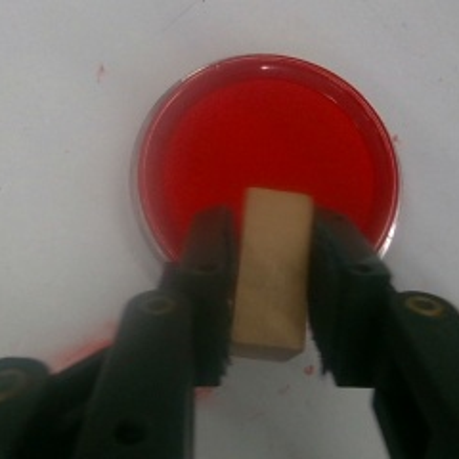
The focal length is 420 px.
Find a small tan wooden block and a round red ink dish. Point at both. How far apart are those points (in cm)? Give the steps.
Small tan wooden block: at (268, 335), depth: about 8.9 cm
Round red ink dish: at (262, 123), depth: about 12.5 cm
Difference in the image plane: about 5.5 cm
Depth difference = 12.5 - 8.9 = 3.6 cm
Straight-line distance = sqrt(difference in the image plane^2 + depth difference^2) = sqrt(5.5^2 + 3.6^2) = 6.6 cm
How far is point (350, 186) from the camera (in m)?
0.122
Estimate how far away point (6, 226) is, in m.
0.126
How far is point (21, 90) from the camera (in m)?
0.135
